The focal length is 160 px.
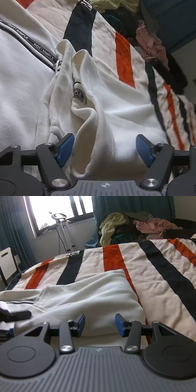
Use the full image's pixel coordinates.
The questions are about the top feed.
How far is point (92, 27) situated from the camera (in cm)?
50.6

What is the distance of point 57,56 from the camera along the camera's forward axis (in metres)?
0.248

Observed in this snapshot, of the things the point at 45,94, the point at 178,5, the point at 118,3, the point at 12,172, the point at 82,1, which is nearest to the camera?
the point at 12,172

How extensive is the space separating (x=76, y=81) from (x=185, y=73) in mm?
2062

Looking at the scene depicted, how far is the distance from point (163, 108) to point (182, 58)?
5.468 feet

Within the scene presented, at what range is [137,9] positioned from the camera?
4.452 ft

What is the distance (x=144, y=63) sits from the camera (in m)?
0.725

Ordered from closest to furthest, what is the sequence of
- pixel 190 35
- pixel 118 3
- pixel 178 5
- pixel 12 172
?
pixel 12 172 < pixel 118 3 < pixel 178 5 < pixel 190 35

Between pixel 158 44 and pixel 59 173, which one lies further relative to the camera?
pixel 158 44

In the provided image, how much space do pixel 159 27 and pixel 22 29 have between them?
1.969 meters

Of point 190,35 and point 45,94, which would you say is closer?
point 45,94

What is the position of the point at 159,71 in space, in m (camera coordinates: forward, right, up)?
(1.345, 0.562, 0.249)

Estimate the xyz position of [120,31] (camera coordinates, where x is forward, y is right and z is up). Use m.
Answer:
(1.241, 0.187, 0.574)

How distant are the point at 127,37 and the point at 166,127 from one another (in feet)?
3.259

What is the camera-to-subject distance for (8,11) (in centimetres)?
19.9

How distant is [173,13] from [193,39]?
606mm

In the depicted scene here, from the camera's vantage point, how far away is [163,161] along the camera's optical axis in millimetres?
78

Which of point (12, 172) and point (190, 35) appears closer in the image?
point (12, 172)

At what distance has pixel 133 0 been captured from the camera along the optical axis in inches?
50.18

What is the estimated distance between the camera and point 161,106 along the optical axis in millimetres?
666

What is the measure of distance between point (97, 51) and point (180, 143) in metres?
0.554

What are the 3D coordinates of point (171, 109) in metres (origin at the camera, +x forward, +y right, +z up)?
(0.756, 0.383, -0.059)

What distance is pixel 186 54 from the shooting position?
192.3 cm
